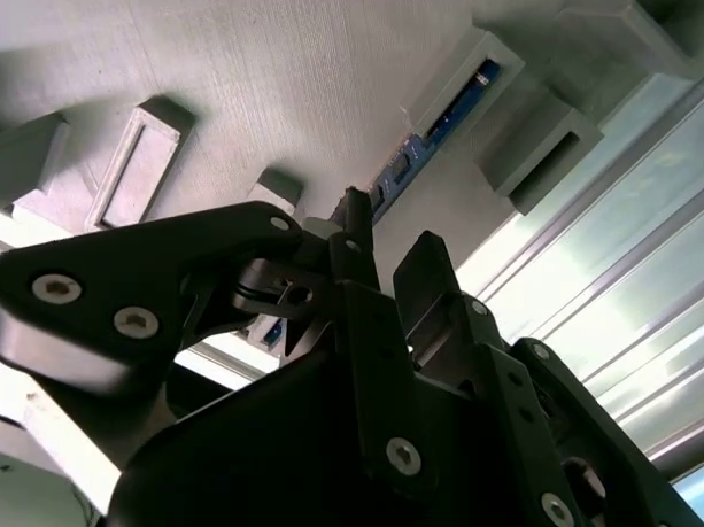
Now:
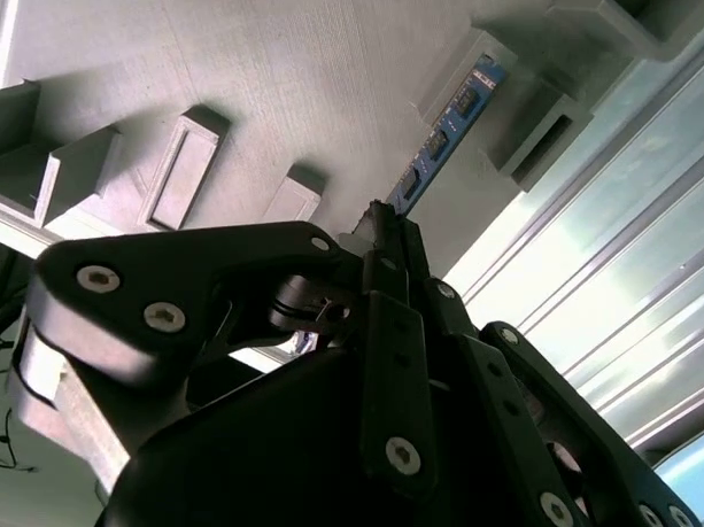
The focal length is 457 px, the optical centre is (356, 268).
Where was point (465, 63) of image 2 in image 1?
[465, 67]
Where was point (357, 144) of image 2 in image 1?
[339, 149]
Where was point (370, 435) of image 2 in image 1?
on the gripper
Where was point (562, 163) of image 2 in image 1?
[565, 181]
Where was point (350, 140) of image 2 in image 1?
[332, 145]
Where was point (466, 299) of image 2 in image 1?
hidden
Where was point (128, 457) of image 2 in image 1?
on the gripper
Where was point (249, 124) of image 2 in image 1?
[217, 121]
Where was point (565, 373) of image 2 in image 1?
hidden
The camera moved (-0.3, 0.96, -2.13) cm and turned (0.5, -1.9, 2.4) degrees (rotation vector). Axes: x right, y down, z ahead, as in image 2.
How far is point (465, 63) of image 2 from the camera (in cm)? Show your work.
In image 1: (465, 67)
Lens distortion: small
Without the rotation = (465, 67) rotated by (-0.5, 1.9, -2.4) degrees = (472, 65)
Disparity in x = 472 - 465 = 7 px, too small to triangulate
Estimated depth ≈ 15.1 cm
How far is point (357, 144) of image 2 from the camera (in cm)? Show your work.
In image 1: (339, 149)
Lens distortion: small
Without the rotation = (339, 149) rotated by (-0.5, 1.9, -2.4) degrees = (349, 154)
Disparity in y = 154 - 144 = 10 px
Pixels from centre = 154 - 268 = -114 px
Depth = (focal length · move down - pixels from centre · move ahead) / disparity = (457 · 0.96 - (-114) · (-2.13)) / 10 = (438.72 - 242.82) / 10 = 195.9 / 10 = 19.6 cm
